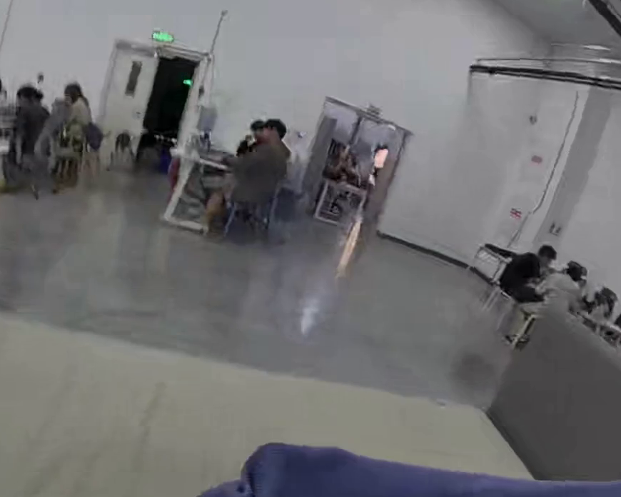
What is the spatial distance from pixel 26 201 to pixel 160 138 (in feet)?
10.207

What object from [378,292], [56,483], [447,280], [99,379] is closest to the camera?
[56,483]

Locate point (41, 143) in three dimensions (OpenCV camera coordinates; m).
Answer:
(-2.692, -1.237, 3.554)

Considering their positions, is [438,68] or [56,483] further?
[438,68]

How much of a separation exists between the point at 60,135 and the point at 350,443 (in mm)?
4292

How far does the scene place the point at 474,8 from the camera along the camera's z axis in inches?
262.69

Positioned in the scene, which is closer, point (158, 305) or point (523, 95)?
point (158, 305)

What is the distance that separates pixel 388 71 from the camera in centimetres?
679.3

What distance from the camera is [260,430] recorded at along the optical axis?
944mm

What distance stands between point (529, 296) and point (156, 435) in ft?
15.556

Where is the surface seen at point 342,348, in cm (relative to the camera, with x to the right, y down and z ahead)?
(23.7, 71.1, 286.0)

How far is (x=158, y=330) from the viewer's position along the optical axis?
7.229ft

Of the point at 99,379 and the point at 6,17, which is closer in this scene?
the point at 99,379

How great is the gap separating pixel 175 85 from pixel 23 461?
6.564 m

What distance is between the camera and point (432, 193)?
770.8cm

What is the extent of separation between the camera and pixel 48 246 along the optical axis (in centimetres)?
274.3

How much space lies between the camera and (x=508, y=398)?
1369mm

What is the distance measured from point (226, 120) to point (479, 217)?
17.114ft

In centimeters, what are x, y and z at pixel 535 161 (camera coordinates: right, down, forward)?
(448.9, -189.4, 741.8)

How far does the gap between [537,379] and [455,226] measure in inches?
280.04

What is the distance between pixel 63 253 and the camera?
2.696m

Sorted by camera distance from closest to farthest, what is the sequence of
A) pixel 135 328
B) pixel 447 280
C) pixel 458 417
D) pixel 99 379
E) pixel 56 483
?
1. pixel 56 483
2. pixel 99 379
3. pixel 458 417
4. pixel 135 328
5. pixel 447 280

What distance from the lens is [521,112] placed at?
296.51 inches
